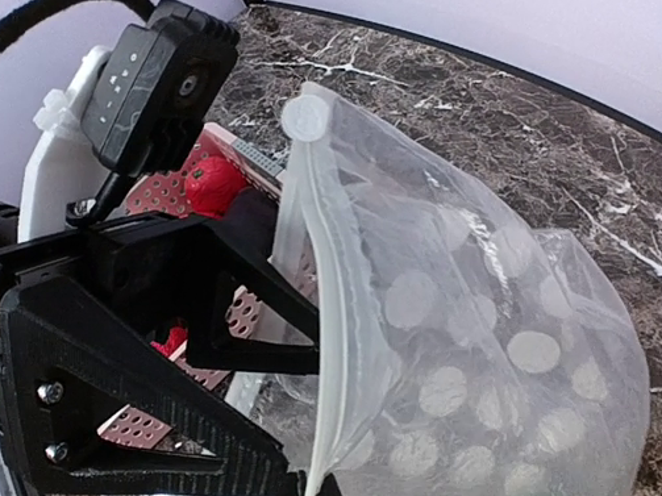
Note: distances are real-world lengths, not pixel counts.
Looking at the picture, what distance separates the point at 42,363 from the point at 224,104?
57.7 centimetres

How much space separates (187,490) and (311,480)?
4.2 centimetres

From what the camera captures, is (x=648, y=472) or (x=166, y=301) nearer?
(x=166, y=301)

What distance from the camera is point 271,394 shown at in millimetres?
366

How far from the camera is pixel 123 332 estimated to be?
0.336 feet

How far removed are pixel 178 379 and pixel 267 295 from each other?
0.233ft

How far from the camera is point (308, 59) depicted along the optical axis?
1.980 ft

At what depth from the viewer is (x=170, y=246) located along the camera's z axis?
160mm

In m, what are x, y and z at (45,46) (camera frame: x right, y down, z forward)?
(-0.480, -0.348, 0.607)

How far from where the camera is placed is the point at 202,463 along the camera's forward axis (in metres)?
0.104

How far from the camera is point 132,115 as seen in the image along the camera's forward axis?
0.376 feet

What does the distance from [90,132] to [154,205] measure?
0.367 meters

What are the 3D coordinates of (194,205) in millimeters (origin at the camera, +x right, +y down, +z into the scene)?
(-142, -44, 454)

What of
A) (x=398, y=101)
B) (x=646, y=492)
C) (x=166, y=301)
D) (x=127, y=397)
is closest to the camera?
(x=127, y=397)

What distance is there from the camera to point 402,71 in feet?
1.718

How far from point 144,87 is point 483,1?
18.72 inches

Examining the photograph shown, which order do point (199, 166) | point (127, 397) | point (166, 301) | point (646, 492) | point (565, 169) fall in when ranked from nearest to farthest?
point (127, 397), point (166, 301), point (646, 492), point (565, 169), point (199, 166)

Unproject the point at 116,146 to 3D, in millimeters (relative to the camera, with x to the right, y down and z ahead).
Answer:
(-62, -30, 118)

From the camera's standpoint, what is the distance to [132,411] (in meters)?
0.323

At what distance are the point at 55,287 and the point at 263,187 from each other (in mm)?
345

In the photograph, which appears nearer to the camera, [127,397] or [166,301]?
[127,397]

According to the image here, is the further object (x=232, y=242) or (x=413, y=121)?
(x=413, y=121)

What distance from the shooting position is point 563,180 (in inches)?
14.90
